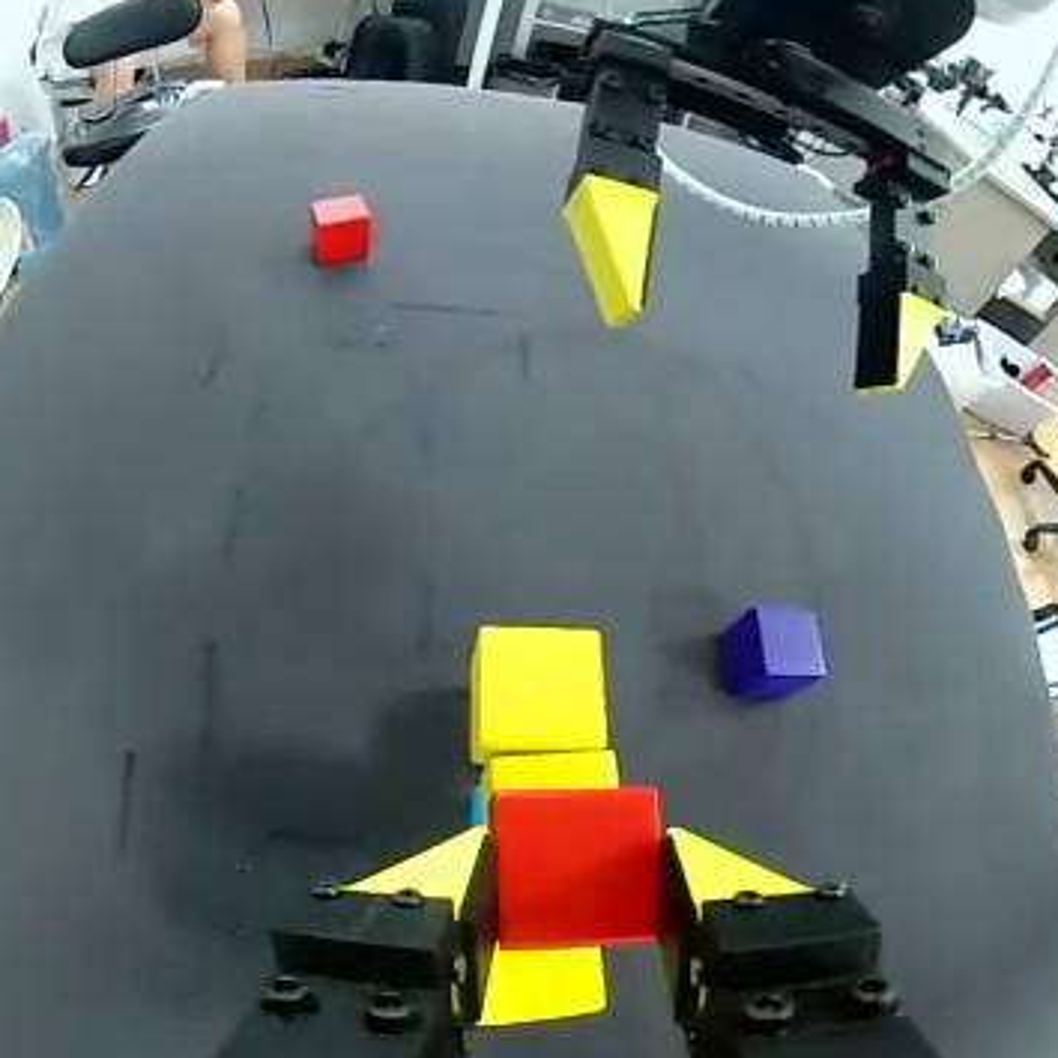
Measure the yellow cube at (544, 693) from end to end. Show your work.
Real size ≈ 3.3 cm
Endpoints: (470, 693), (605, 693)
Apparent size = 605 − 470 = 135 px
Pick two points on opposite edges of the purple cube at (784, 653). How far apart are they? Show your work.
Real size ≈ 4.4 cm
Endpoints: (721, 653), (823, 653)
Apparent size = 823 − 721 = 102 px
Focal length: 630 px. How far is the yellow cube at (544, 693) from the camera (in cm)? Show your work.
Depth = focal length × real size ÷ apparent size = 630 × 3.3 ÷ 135 = 15.4 cm
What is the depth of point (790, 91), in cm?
14.5
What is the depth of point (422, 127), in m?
0.41
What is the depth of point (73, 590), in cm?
20.5
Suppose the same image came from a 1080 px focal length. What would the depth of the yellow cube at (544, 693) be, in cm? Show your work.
Depth = focal length × real size ÷ apparent size = 1080 × 3.3 ÷ 135 = 26.4 cm
